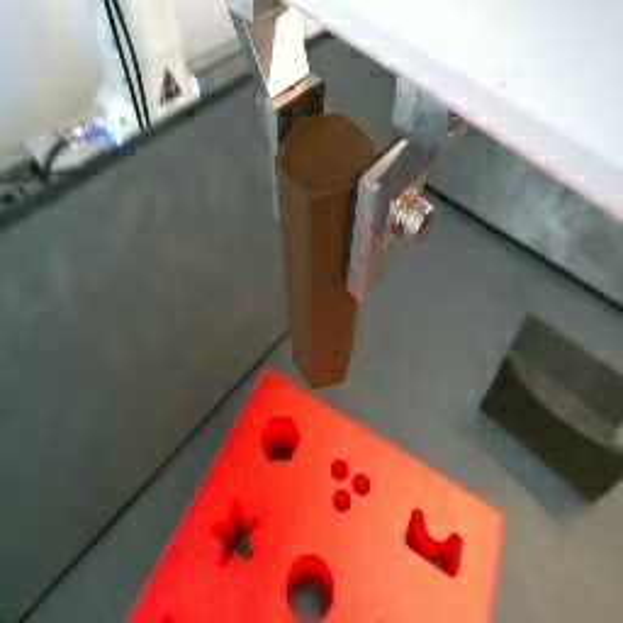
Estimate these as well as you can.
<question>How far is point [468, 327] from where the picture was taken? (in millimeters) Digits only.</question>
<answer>475</answer>
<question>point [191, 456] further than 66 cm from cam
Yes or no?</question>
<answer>No</answer>
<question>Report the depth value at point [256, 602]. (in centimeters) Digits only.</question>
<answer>27.8</answer>
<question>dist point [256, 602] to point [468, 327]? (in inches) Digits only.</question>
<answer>13.5</answer>
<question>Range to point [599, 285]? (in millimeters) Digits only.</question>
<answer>495</answer>
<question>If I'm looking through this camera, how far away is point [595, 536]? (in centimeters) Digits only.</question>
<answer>35.2</answer>
